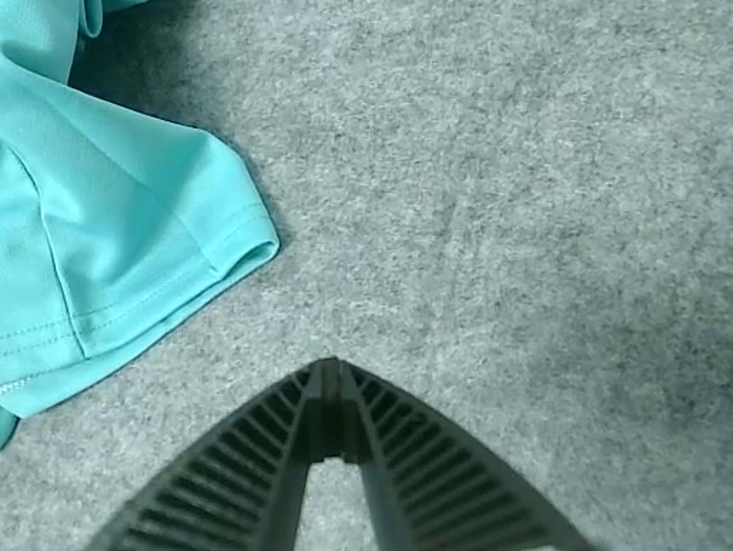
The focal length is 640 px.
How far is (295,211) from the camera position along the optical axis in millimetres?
250

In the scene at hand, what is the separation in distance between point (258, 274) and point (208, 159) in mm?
51

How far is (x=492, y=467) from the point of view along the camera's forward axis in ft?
0.322

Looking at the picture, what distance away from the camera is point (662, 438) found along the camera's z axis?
0.200 meters

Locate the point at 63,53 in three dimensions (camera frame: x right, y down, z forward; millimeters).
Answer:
(-104, -76, 224)

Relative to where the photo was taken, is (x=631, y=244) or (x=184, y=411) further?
(x=184, y=411)

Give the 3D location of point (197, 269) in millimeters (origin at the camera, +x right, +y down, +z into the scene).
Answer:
(-66, -3, 253)

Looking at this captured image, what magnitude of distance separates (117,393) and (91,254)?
2.15 inches

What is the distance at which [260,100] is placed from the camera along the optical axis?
26.5 centimetres

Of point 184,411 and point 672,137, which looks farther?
point 184,411

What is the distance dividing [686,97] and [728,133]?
18 millimetres

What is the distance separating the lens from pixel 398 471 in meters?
0.099

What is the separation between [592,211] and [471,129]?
0.176 ft

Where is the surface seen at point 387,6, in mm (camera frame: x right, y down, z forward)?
(8, -108, 258)

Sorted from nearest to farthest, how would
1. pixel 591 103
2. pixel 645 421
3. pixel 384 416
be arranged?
pixel 384 416 → pixel 645 421 → pixel 591 103

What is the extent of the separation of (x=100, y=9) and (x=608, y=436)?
9.45 inches

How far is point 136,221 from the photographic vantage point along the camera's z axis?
0.250 m

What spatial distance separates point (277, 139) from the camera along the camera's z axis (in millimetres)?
259

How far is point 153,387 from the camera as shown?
0.251 metres

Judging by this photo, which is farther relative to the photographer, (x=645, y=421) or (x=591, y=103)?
(x=591, y=103)

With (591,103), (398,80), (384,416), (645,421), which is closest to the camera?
(384,416)

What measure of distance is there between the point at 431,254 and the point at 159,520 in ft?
0.516

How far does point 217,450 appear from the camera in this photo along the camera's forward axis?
0.105 meters
